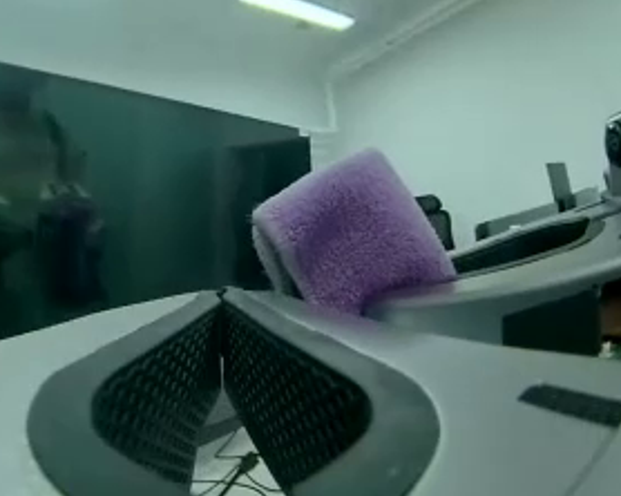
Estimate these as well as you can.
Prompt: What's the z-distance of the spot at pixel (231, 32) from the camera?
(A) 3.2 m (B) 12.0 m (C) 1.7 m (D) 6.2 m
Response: A

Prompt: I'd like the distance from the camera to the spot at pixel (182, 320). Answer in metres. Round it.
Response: 0.1 m

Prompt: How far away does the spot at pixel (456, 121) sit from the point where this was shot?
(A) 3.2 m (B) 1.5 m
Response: A

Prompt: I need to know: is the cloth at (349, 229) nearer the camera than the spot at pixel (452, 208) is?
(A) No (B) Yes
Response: B

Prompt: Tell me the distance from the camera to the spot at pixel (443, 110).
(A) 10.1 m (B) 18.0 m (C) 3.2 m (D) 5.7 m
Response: C

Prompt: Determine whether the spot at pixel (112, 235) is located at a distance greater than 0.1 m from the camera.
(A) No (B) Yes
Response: B

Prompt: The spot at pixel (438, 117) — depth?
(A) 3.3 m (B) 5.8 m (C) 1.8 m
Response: A

